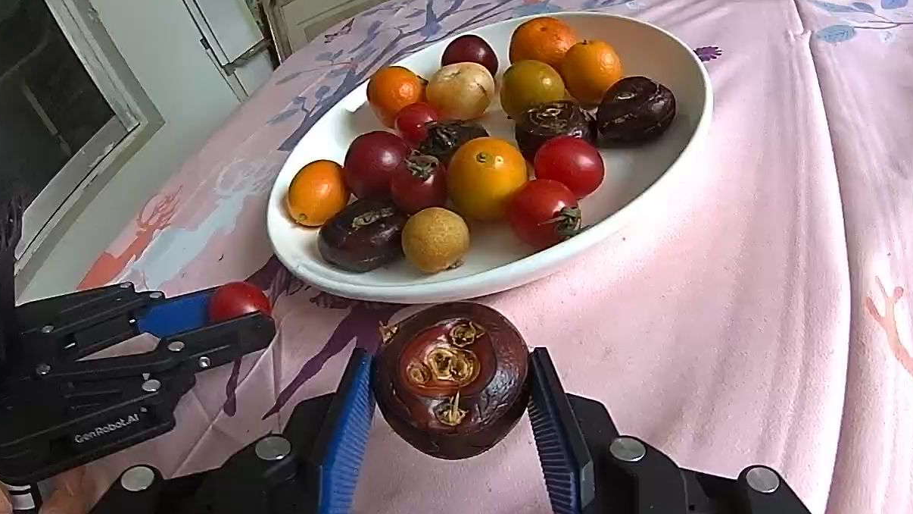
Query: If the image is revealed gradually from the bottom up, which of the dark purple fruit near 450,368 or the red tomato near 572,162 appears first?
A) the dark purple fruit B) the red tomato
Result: A)
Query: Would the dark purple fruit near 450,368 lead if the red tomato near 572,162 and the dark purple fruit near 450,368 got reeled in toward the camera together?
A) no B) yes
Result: B)
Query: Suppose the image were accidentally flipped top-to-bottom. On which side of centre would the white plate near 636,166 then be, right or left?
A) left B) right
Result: B)
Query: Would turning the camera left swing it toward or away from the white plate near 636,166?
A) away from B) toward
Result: A)
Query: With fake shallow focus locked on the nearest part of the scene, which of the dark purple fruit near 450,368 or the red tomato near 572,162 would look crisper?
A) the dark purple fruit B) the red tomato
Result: A)
